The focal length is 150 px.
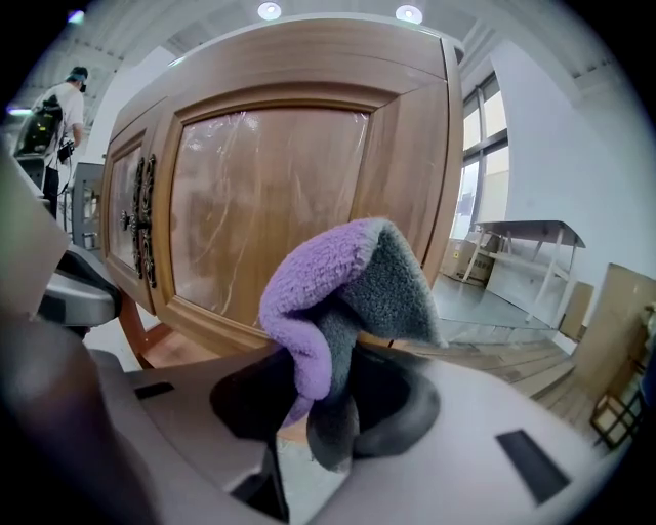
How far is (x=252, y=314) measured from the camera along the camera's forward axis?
119 millimetres

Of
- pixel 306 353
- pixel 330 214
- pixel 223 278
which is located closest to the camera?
pixel 306 353

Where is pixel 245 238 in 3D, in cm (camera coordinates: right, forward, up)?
(-5.9, 10.4, 2.0)

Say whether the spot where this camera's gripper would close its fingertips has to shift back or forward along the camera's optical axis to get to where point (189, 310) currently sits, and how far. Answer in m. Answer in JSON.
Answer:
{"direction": "forward", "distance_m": 0.020}

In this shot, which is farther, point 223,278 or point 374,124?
point 223,278

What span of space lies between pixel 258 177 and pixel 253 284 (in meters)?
0.077

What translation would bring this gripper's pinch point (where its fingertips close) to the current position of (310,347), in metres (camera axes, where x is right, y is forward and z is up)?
(-0.001, -0.038, 0.014)

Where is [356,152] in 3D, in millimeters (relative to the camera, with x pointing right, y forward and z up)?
(18, 82, 70)

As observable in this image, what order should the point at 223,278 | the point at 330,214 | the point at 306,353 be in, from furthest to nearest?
the point at 223,278, the point at 330,214, the point at 306,353

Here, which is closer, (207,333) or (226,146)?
(226,146)

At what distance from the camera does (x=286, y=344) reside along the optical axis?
7.1 cm

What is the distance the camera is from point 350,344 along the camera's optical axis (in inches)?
3.26

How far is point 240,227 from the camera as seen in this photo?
10.2cm

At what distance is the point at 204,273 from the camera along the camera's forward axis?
11.6cm

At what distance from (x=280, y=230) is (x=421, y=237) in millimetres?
90

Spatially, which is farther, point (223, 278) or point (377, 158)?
point (223, 278)

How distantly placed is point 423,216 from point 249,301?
138mm

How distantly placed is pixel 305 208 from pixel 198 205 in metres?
0.094

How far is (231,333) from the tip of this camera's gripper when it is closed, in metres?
0.085

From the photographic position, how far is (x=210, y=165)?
0.092 meters

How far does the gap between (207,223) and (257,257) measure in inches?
2.14

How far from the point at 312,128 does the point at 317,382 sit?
0.495ft

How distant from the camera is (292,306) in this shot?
6.8cm

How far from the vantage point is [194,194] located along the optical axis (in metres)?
0.099

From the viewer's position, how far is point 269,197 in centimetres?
9.5

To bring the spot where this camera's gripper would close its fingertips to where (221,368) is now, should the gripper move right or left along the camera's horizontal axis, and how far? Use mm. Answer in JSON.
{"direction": "left", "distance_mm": 37}

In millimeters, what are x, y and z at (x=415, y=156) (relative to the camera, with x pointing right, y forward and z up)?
(53, 73, 65)
